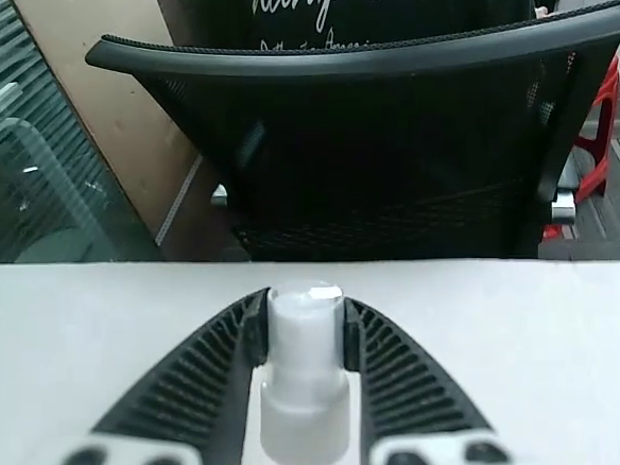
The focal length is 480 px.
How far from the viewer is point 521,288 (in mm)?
387

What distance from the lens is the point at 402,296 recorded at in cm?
40.4

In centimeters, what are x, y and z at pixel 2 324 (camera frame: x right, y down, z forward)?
(-29.3, 8.8, 46.6)

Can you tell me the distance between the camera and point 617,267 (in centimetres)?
38.5

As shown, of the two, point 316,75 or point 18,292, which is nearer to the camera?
point 316,75

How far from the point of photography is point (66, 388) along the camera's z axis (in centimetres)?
40.4

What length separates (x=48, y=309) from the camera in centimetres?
47.0

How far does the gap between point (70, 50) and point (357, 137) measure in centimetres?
90.0

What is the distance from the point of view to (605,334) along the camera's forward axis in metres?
0.35

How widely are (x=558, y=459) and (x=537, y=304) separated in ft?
0.39

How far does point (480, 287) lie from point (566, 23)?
214 mm

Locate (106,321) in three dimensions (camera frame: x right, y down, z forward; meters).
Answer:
(-0.187, 0.081, 0.447)

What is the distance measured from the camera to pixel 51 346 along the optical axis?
0.44m

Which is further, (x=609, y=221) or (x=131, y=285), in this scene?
(x=609, y=221)

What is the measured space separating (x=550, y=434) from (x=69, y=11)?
1.22 meters

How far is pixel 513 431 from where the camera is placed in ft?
1.03

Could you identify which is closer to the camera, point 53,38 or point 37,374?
point 37,374
